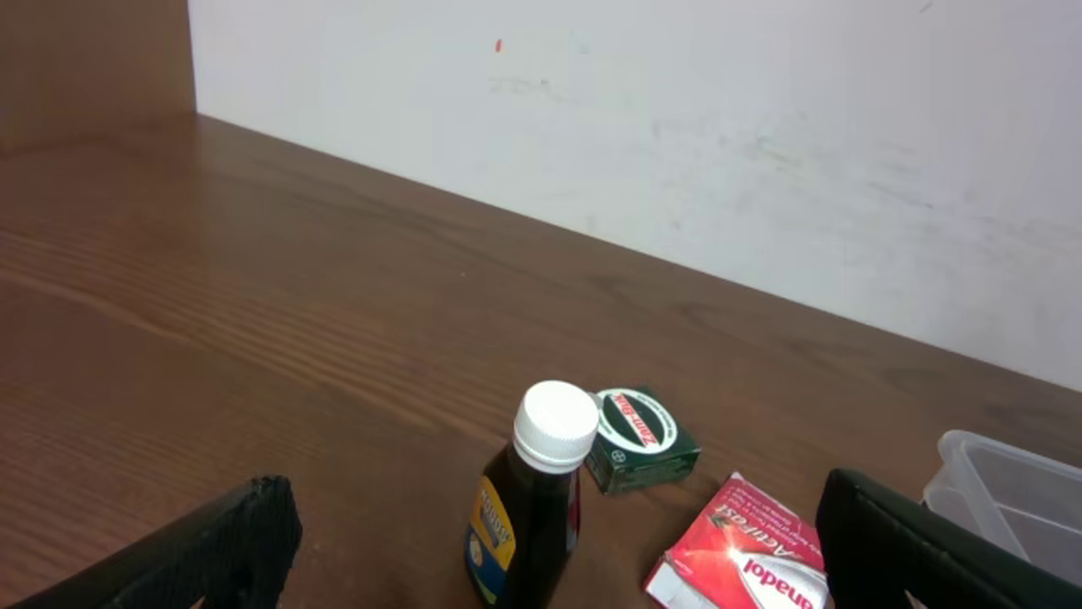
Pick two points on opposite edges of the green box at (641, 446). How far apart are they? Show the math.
True size ≈ 6.0 cm
Edges: (631, 390), (649, 484)
Apparent size = √((649 − 631)² + (484 − 390)²) = 96 px
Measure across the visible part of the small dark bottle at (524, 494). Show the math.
True size ≈ 4.0 cm
Edges: (482, 483), (578, 508)
Apparent size = √((578 − 482)² + (508 − 483)²) = 99 px
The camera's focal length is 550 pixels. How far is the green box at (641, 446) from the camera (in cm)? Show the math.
Depth = focal length × true size / apparent size = 550 × 6.0 / 96 = 34.4 cm
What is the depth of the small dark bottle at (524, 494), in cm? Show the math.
Depth = focal length × true size / apparent size = 550 × 4.0 / 99 = 22.2 cm
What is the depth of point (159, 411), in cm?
29.2
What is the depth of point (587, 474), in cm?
32.7
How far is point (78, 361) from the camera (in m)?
0.31
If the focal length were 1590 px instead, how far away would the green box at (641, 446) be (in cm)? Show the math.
Depth = focal length × true size / apparent size = 1590 × 6.0 / 96 = 99.4 cm
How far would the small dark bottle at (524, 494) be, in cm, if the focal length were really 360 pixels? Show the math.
Depth = focal length × true size / apparent size = 360 × 4.0 / 99 = 14.5 cm
